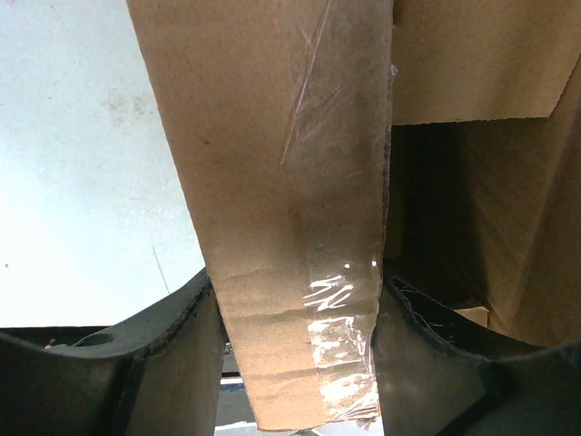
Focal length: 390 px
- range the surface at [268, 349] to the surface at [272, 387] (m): 0.02
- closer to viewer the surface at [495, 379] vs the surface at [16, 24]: surface at [495, 379]
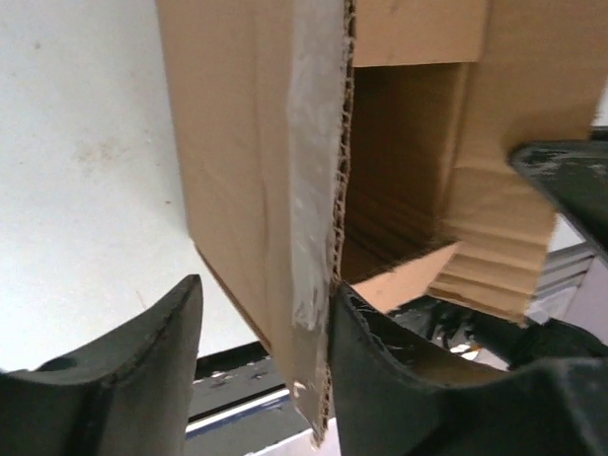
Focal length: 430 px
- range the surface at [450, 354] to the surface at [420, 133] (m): 0.15
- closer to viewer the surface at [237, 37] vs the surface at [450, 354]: surface at [450, 354]
